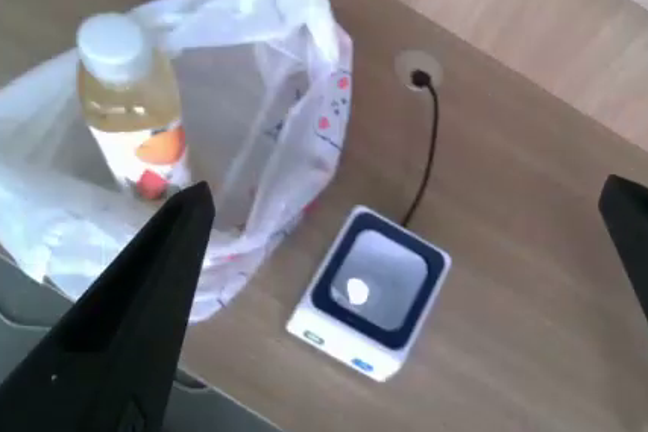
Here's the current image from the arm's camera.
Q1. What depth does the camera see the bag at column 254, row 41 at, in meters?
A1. 0.477 meters

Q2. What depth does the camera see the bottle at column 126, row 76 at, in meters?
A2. 0.307 meters

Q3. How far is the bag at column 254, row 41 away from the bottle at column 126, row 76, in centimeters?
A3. 19.3 centimeters

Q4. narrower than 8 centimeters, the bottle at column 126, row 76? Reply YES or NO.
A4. YES

